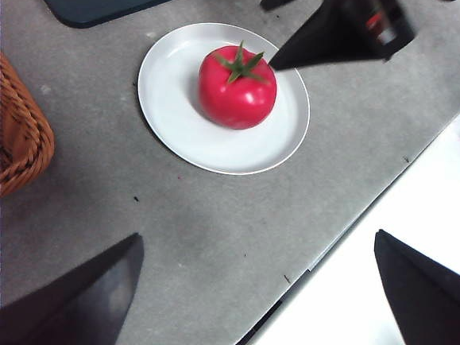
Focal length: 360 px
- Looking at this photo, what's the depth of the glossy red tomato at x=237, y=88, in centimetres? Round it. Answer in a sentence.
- Looking through the camera, the glossy red tomato at x=237, y=88 is about 34cm away.
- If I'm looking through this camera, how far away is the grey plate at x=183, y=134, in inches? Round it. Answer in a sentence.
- The distance between the lens and the grey plate at x=183, y=134 is 14in.
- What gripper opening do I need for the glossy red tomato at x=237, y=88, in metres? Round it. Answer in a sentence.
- The estimated width of the glossy red tomato at x=237, y=88 is 0.08m.
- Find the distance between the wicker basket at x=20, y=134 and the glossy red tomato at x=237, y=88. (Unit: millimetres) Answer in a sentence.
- The wicker basket at x=20, y=134 and the glossy red tomato at x=237, y=88 sit about 178mm from each other.
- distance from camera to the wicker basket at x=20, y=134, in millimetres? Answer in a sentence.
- The distance from the camera to the wicker basket at x=20, y=134 is 271mm.
